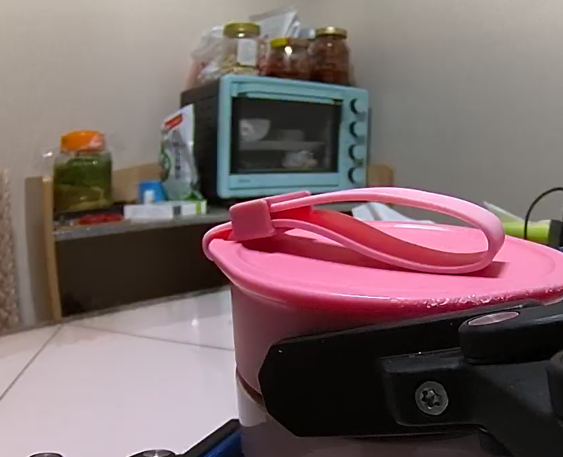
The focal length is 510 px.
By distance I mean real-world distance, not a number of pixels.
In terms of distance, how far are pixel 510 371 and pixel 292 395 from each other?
43 millimetres

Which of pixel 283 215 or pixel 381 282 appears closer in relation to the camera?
pixel 381 282

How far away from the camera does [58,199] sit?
1.09 meters

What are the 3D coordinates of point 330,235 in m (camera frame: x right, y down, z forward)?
(0.010, 0.001, 0.110)

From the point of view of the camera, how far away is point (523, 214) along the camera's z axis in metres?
1.00

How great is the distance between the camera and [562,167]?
3.019ft

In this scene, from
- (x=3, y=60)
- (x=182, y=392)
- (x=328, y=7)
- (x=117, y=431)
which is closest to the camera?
(x=117, y=431)

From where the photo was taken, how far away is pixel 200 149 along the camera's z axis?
1197 mm

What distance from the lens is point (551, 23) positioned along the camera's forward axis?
2.990 ft

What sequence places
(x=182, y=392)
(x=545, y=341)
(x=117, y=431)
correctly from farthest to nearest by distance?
(x=182, y=392)
(x=117, y=431)
(x=545, y=341)

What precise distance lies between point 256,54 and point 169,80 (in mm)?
281

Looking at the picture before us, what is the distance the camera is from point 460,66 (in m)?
1.10

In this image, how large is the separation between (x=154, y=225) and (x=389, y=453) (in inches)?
36.32

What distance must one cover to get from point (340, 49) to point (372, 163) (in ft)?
1.06

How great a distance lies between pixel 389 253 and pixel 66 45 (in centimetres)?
128.5

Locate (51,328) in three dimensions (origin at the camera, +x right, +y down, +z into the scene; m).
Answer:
(-0.251, 0.096, 0.501)

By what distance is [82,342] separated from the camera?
457 mm

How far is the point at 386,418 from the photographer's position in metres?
0.08

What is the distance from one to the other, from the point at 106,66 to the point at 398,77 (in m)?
0.75

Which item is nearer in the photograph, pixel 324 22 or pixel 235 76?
pixel 235 76

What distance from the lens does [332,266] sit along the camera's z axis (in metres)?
0.10

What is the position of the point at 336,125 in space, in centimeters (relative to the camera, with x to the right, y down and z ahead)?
(13.3, -26.7, 129.2)

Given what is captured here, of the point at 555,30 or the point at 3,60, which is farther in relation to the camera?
the point at 3,60
